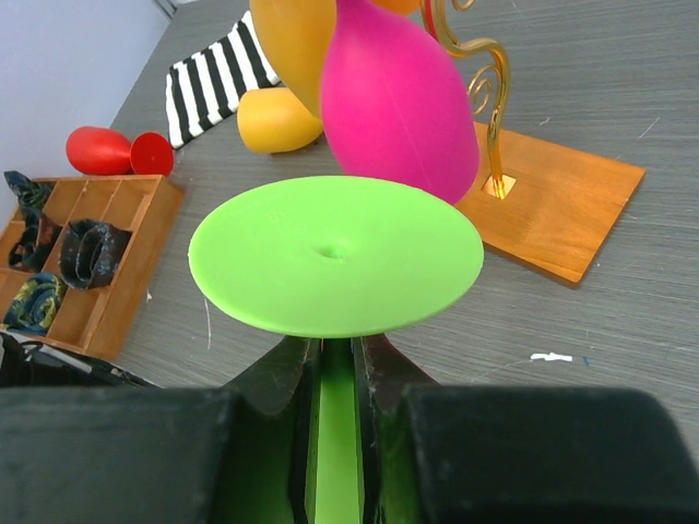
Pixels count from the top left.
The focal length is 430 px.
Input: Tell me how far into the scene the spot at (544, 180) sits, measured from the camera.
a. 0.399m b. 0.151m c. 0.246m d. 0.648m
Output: a.
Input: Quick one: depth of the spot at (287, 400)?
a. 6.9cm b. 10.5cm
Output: a.
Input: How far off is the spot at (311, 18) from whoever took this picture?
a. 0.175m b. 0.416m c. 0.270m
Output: c.
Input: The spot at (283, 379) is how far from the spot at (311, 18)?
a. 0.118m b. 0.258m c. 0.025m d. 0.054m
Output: b.
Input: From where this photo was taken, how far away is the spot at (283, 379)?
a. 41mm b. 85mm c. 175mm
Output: b.
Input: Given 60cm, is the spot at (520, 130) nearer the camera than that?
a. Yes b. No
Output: a.
